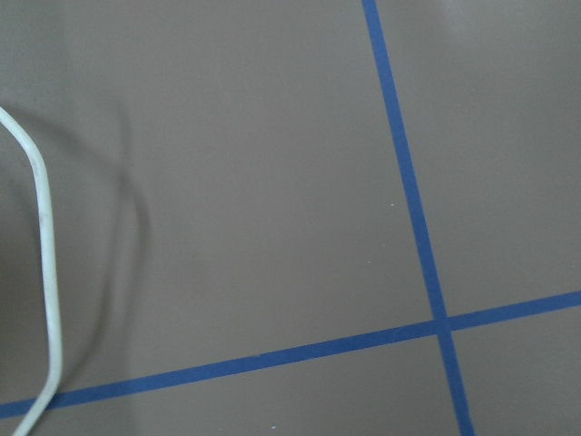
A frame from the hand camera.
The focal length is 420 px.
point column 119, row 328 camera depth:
11.9 in
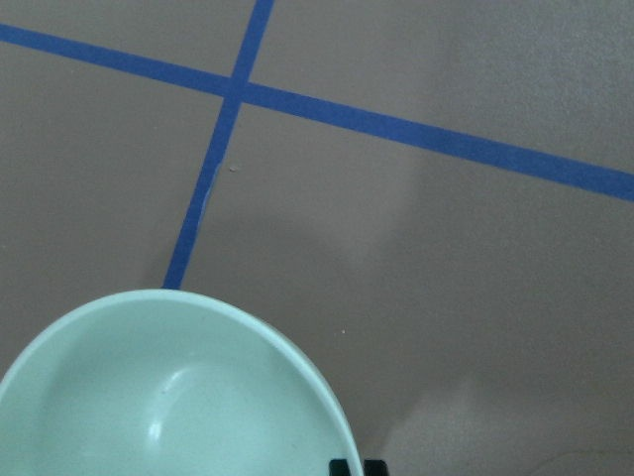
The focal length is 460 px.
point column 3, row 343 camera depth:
10.0 in
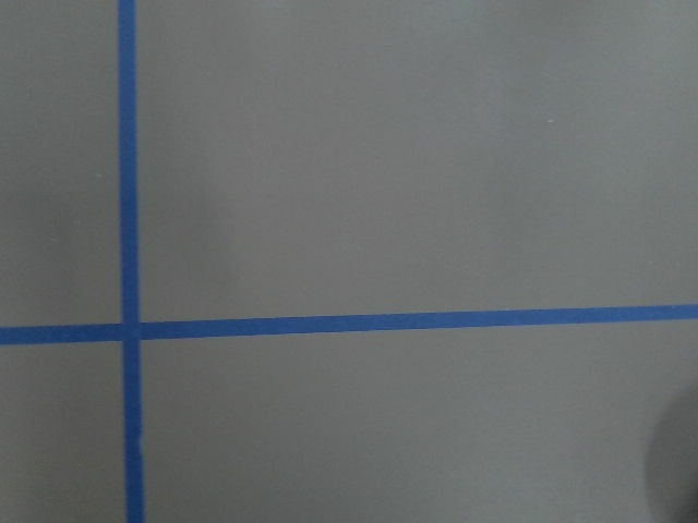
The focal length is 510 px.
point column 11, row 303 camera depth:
11.2 in
